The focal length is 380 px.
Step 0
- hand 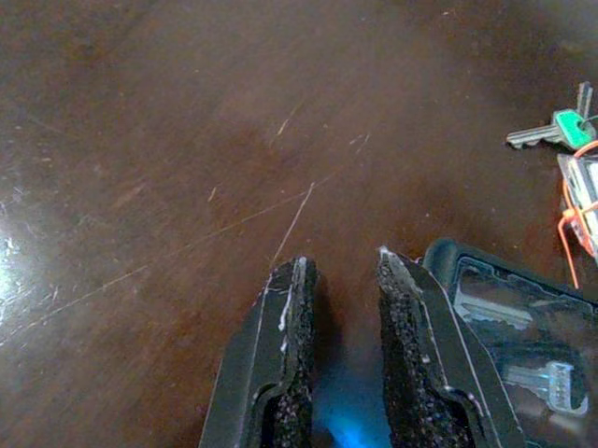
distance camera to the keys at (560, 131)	18.9 cm
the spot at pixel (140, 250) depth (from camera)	11.6 cm
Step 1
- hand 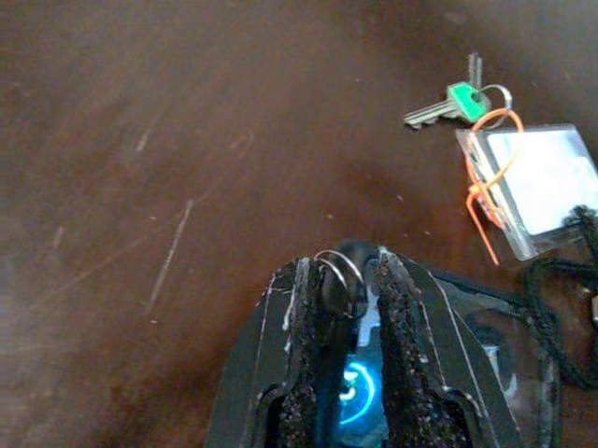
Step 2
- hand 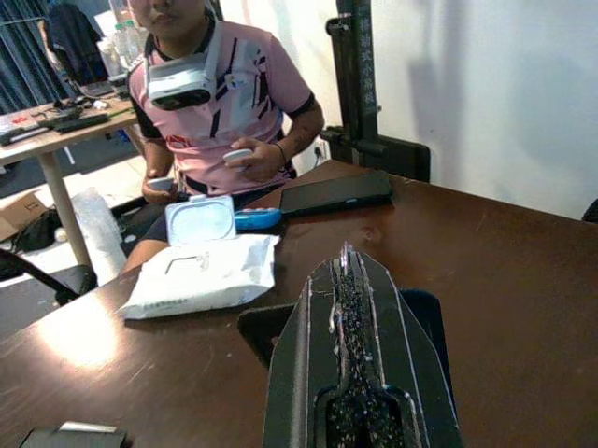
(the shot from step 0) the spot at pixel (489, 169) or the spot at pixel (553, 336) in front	The spot at pixel (553, 336)
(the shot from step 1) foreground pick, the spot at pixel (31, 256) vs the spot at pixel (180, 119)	The spot at pixel (31, 256)
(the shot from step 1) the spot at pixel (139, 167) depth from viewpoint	12.0 cm
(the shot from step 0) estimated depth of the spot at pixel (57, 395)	9.9 cm
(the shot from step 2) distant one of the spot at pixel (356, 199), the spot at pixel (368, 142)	The spot at pixel (368, 142)
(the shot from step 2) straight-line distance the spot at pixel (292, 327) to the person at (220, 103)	85.3 cm
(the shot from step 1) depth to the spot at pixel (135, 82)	12.8 cm
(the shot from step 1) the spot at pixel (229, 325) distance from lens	11.6 cm
